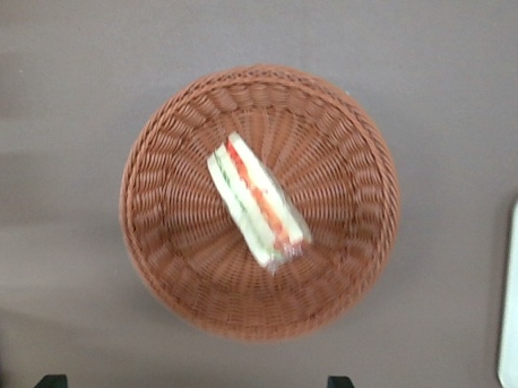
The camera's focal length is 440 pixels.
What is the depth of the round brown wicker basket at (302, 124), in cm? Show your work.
Physical size ≈ 28.7 cm
Edges: (121, 203), (398, 203)
Size in pixels = 398 − 121 = 277 px
Depth = focal length × physical size ÷ size in pixels = 440 × 28.7 ÷ 277 = 45.6 cm
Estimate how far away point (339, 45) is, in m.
0.468
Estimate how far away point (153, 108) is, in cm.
49.3
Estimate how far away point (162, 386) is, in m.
0.575
